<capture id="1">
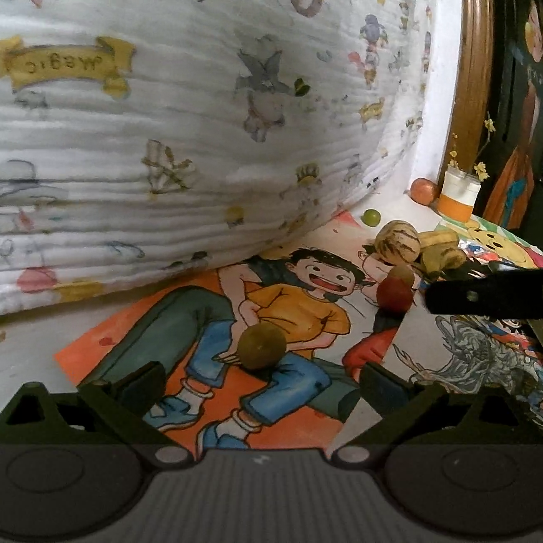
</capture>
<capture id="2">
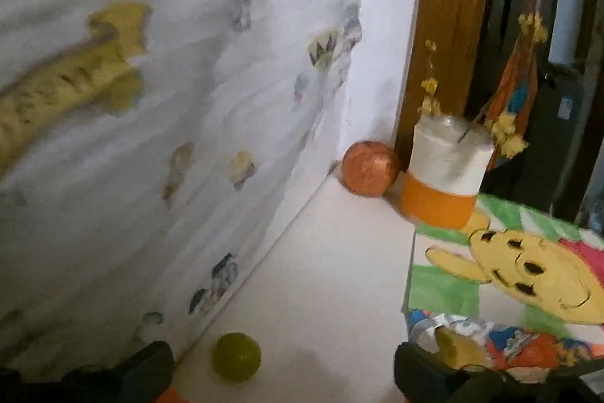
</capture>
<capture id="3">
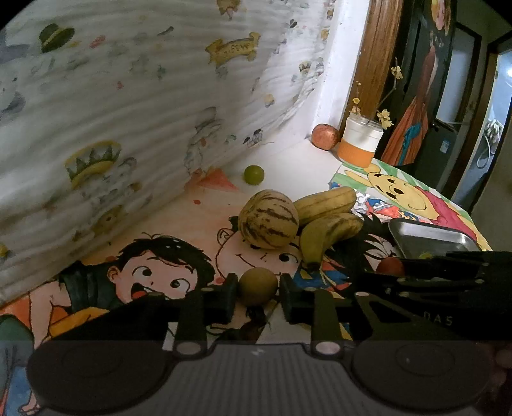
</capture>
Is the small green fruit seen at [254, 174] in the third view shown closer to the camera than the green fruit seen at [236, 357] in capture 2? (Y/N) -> N
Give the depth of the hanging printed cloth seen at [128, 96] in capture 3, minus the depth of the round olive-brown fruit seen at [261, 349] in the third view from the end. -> -64 mm
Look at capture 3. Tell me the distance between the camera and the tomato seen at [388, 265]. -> 196 mm
